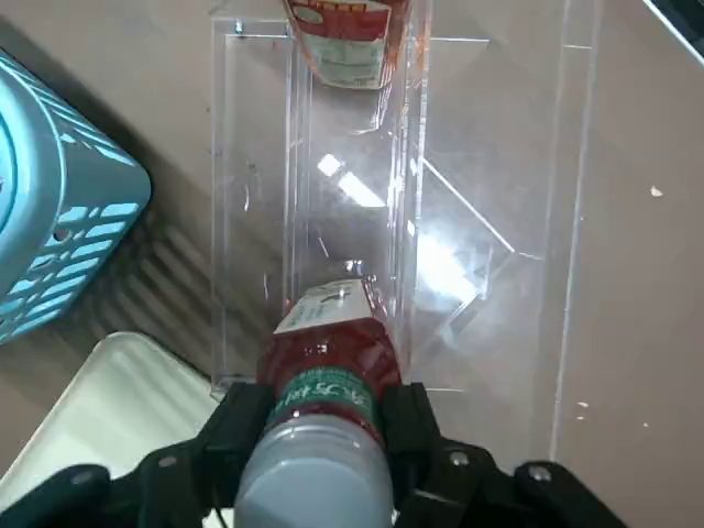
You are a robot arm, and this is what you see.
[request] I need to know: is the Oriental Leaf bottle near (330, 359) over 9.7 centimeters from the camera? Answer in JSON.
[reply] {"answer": true}
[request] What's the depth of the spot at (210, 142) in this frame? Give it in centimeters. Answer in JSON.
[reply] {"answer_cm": 36.4}
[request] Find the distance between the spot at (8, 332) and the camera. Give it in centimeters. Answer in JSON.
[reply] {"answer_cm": 30.0}
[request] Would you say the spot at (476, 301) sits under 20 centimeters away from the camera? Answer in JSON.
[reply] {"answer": false}
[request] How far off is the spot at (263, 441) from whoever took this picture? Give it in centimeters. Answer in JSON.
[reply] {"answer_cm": 11.2}
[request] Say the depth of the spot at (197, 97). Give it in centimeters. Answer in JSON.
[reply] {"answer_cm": 36.0}
